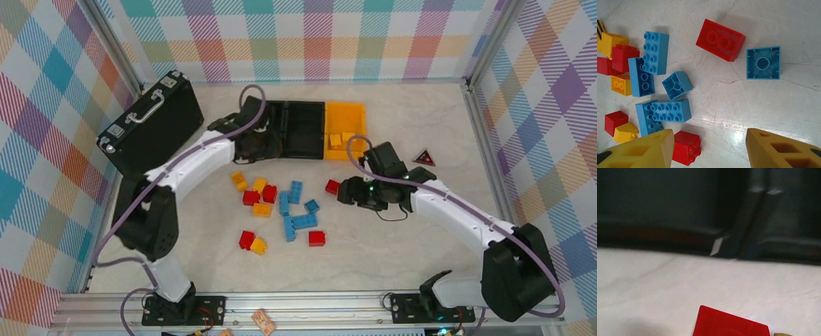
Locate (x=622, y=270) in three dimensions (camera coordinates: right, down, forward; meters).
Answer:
(-0.067, 0.015, 0.194)

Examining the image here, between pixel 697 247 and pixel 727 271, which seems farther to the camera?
pixel 727 271

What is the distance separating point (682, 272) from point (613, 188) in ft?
0.275

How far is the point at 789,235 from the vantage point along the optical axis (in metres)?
0.220

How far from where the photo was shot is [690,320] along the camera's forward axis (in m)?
0.204

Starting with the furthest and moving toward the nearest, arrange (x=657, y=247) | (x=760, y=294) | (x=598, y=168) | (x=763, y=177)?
1. (x=760, y=294)
2. (x=598, y=168)
3. (x=657, y=247)
4. (x=763, y=177)

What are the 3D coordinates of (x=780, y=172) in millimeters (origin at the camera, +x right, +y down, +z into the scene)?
(40, -45, 136)

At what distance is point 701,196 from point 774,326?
13.2 cm

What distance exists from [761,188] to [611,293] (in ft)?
0.448

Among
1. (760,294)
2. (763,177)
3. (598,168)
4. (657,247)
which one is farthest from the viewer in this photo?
(760,294)

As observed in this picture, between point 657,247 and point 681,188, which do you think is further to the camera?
point 681,188

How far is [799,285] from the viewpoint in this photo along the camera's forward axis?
0.224m

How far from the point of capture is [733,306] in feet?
0.692

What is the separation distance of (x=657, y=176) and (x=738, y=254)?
0.091 m

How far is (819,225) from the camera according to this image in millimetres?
227

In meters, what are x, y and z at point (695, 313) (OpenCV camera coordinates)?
(-0.011, 0.051, 0.205)

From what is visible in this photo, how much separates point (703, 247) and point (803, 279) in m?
0.111

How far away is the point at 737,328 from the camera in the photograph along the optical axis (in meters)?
0.089

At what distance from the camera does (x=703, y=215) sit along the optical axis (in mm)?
205

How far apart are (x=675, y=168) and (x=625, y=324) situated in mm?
131

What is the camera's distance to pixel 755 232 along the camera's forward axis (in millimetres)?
159

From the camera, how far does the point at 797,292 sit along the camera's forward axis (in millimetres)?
223

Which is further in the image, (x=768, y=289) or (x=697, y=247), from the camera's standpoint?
(x=768, y=289)
